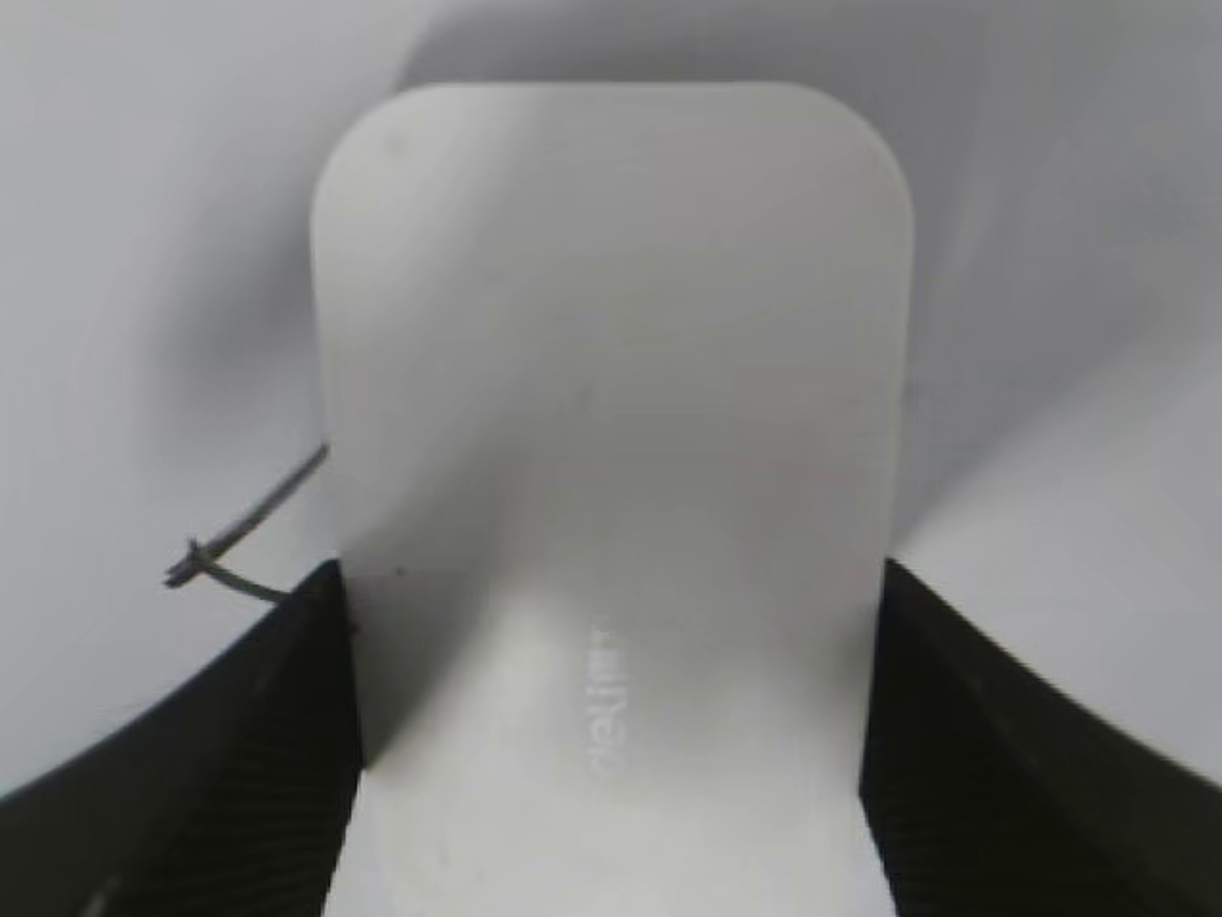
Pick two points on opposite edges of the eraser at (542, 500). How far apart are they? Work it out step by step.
True size ≈ 6.3 cm
Edges: (337, 500), (890, 500)
Size in the image = 890 - 337 = 553 px
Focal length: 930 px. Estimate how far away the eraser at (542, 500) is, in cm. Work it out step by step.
Distance from the camera = focal length · true size / size in the image = 930 · 6.3 / 553 = 10.6 cm
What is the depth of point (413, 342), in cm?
10.0
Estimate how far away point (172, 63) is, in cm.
13.0
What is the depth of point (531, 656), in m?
0.111
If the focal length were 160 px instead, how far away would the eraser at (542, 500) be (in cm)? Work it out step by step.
Distance from the camera = focal length · true size / size in the image = 160 · 6.3 / 553 = 1.8 cm
